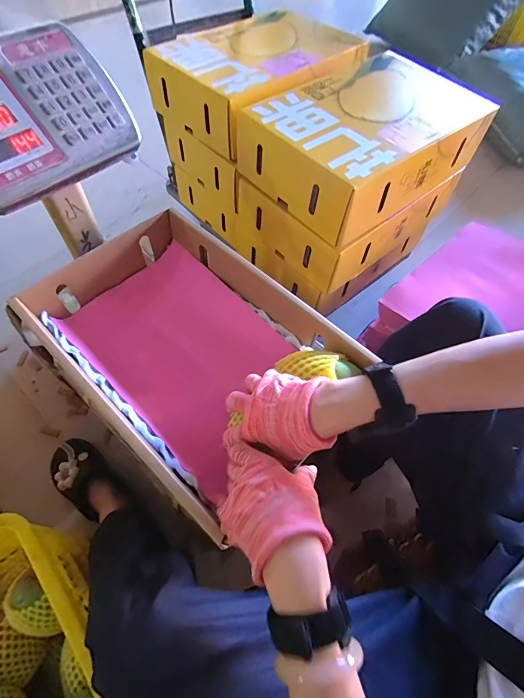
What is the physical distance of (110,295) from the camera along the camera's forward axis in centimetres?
59.3

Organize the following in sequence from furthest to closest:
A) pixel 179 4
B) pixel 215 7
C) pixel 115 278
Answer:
pixel 179 4 → pixel 215 7 → pixel 115 278

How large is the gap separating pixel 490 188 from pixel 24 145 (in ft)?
5.519

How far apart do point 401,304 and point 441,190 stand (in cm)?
26.9

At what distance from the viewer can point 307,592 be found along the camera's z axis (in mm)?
254

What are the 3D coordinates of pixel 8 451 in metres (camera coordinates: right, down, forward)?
(-0.668, 0.269, 0.942)

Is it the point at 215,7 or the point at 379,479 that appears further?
the point at 215,7

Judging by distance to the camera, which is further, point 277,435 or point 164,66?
point 164,66

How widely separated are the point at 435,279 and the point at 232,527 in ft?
2.109

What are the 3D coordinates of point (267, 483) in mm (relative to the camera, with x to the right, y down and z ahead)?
(5, 119, 316)

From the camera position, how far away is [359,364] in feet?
1.479

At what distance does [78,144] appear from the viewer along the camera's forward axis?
45.1cm

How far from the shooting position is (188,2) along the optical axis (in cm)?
200.5

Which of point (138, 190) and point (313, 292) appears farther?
point (138, 190)

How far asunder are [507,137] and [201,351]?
150.7cm

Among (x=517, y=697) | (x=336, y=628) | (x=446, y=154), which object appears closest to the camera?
(x=336, y=628)

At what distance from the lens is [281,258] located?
77.3cm

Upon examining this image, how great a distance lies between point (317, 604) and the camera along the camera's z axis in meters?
0.251

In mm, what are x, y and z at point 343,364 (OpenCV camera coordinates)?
(99, 18, 433)

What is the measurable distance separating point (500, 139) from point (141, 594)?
1.733m

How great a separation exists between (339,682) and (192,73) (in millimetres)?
898

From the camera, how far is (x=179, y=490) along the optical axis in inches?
14.02

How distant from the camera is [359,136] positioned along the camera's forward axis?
0.597 metres
